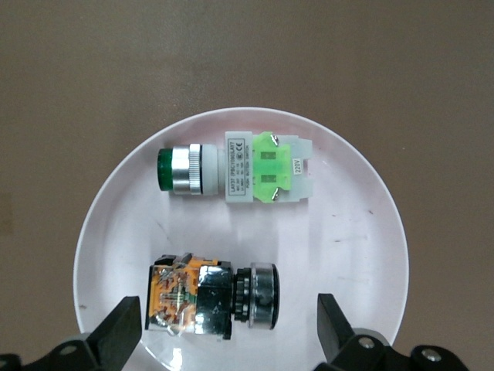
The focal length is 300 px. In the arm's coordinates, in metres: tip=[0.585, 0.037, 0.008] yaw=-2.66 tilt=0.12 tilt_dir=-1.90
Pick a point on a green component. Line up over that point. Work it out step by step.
Green component: at (272, 165)
Spot straight below the gripper: (230, 302)
Gap right in the picture ≈ 0.023 m
Gap up in the picture ≈ 0.075 m
Picture right, in the arm's axes = (cos(yaw), sin(yaw)) = (cos(-2.66), sin(-2.66)) = (-0.886, -0.463)
Picture up, in the arm's axes = (-sin(yaw), cos(yaw)) = (0.463, -0.886)
Move = gap right × picture right + gap up × picture up = 0.023 × (-0.886, -0.463) + 0.075 × (0.463, -0.886) = (0.014, -0.077) m
Goal = tip + move = (0.585, 0.037) + (0.014, -0.077) = (0.599, -0.040) m
Length of the move = √(0.014² + (-0.077)²) = 0.078 m
Lined up already (within 0.02 m)? 0.078 ≥ 0.02, so no
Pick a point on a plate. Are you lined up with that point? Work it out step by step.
Plate: at (336, 243)
Spot straight below the gripper: (230, 302)
Gap right in the picture ≈ 0.068 m
Gap up in the picture ≈ 0.028 m
Picture right, in the arm's axes = (cos(yaw), sin(yaw)) = (cos(-2.66), sin(-2.66)) = (-0.886, -0.463)
Picture up, in the arm's axes = (-sin(yaw), cos(yaw)) = (0.463, -0.886)
Move = gap right × picture right + gap up × picture up = 0.068 × (-0.886, -0.463) + 0.028 × (0.463, -0.886) = (-0.047, -0.056) m
Goal = tip + move = (0.585, 0.037) + (-0.047, -0.056) = (0.538, -0.019) m
Length of the move = √((-0.047)² + (-0.056)²) = 0.073 m
Lined up (within 0.02 m)? 0.073 ≥ 0.02, so no
